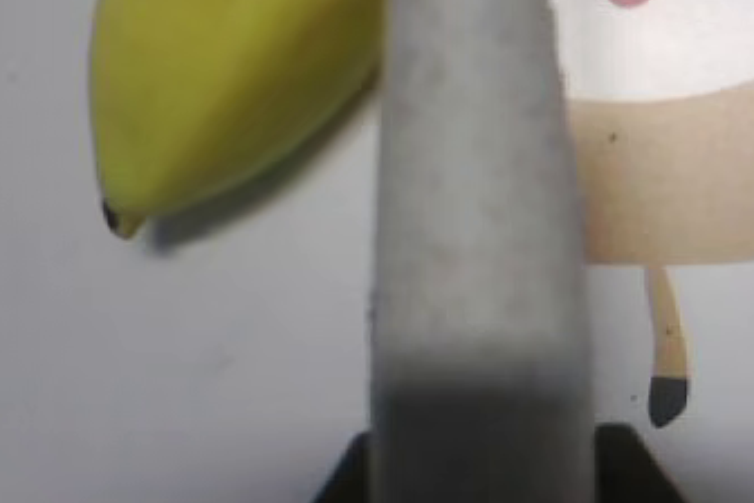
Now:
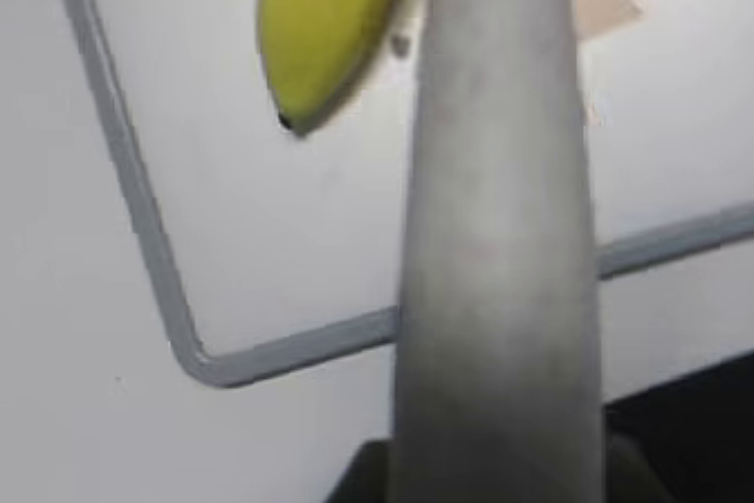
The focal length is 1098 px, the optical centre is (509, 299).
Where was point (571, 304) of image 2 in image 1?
moved
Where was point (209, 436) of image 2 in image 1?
out of view
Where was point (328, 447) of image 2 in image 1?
out of view
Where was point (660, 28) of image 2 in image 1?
out of view
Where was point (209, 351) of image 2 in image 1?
out of view
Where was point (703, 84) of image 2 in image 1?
out of view
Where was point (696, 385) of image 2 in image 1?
out of view
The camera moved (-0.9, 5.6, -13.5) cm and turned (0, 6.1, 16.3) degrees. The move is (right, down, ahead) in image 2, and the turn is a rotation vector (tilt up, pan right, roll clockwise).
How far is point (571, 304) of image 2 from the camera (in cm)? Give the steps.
In image 1: it moved, so can't triangulate
Depth by eye ≈ 9.2 cm
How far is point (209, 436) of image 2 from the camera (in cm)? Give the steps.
In image 1: out of view, so can't triangulate
Depth by eye ≈ 30.7 cm
